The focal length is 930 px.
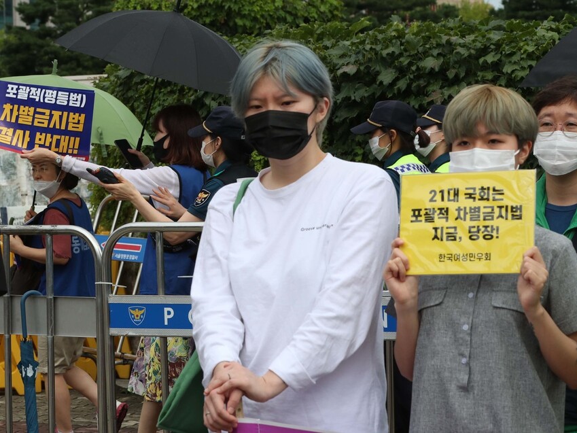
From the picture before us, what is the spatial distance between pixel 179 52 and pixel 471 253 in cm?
384

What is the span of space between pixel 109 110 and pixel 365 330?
187 inches

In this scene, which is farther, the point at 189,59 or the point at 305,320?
the point at 189,59

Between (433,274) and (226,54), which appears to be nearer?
(433,274)

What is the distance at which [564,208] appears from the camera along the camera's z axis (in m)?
3.33

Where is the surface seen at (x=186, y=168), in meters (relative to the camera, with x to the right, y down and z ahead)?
(-0.62, -0.29, 5.63)

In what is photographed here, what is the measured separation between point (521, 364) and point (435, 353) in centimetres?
23

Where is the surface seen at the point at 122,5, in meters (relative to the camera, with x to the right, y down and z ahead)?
(-1.85, -2.36, 10.38)

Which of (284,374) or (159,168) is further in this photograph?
(159,168)

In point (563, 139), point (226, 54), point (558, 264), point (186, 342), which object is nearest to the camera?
point (558, 264)

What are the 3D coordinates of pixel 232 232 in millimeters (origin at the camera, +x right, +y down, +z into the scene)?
(-177, 50, 2951)

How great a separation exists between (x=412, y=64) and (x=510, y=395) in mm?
4758

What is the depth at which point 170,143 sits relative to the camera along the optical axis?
5755 mm

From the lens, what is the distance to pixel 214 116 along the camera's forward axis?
204 inches

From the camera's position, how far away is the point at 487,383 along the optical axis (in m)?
2.57

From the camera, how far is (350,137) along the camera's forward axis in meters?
7.42

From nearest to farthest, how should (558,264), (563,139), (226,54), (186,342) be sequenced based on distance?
(558,264)
(563,139)
(186,342)
(226,54)

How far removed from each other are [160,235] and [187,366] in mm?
1596

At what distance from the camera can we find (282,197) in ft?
9.48

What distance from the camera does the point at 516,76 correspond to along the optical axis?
259 inches

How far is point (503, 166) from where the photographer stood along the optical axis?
8.69 feet

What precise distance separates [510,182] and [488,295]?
1.06 ft

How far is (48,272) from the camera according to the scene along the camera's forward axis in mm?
4950
